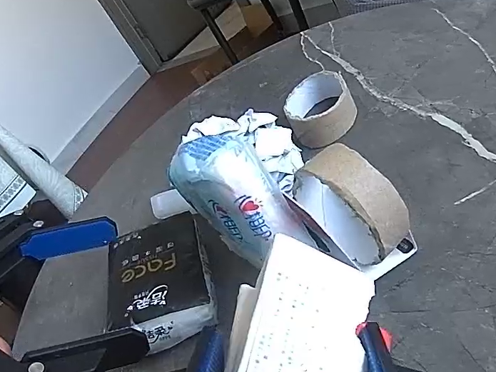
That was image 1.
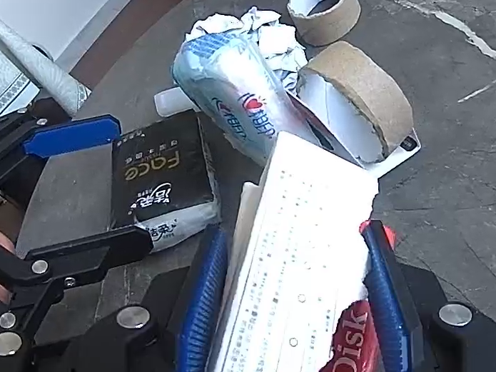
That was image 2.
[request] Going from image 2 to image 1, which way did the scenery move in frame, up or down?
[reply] down
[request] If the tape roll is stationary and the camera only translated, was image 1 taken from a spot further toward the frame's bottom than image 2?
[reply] no
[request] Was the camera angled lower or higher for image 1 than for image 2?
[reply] higher
